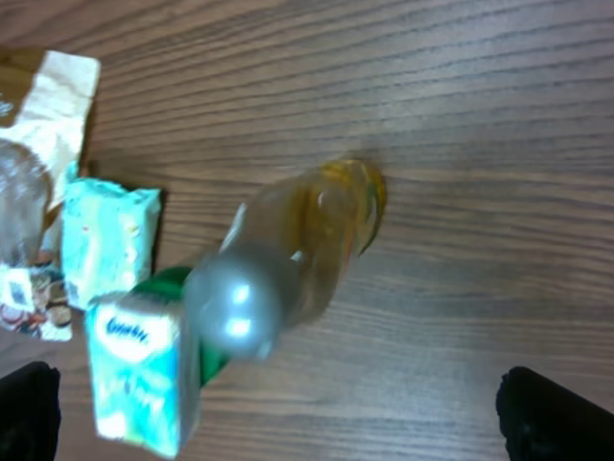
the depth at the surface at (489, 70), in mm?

roughly 234 millimetres

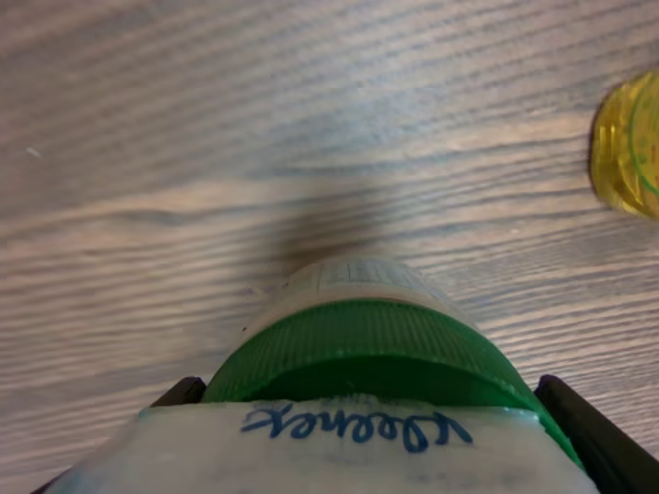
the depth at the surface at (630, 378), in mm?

roughly 196 millimetres

